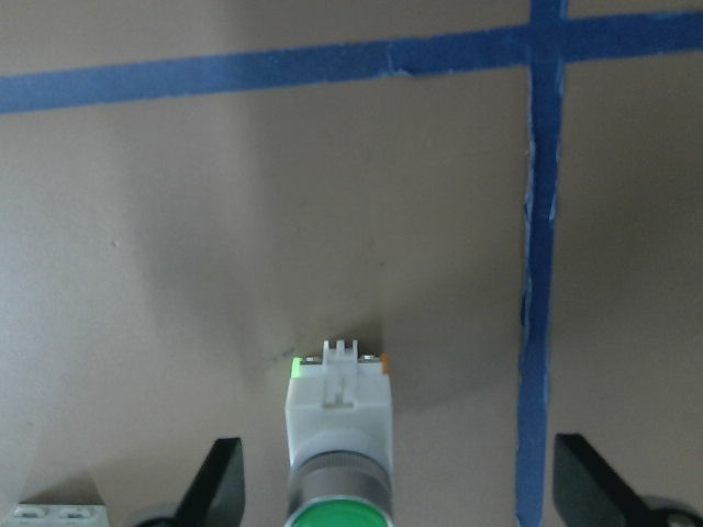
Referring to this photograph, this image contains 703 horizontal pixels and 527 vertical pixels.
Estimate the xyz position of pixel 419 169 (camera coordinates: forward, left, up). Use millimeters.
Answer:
(150, -18, 27)

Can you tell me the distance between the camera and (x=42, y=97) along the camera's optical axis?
0.14 metres

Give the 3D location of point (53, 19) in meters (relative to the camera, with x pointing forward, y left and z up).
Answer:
(0.134, 0.081, 0.064)

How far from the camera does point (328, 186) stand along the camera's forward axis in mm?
151

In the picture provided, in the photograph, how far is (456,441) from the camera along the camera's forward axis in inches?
7.38

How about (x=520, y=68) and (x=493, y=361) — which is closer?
(x=520, y=68)

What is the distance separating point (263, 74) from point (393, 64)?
36 millimetres

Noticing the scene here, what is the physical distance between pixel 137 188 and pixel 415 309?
94 mm

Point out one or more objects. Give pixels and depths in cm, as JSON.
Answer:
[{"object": "button", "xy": [337, 439], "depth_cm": 13.4}]

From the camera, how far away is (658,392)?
0.590 feet

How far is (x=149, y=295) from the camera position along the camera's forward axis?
0.16 meters

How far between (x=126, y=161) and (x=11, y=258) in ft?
0.17

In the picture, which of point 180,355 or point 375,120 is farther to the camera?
point 180,355

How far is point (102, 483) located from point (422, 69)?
0.19 metres

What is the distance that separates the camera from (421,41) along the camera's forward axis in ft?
0.45

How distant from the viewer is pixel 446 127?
5.71 inches

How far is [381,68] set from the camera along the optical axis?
0.14m

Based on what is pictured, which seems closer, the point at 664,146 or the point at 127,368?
the point at 664,146
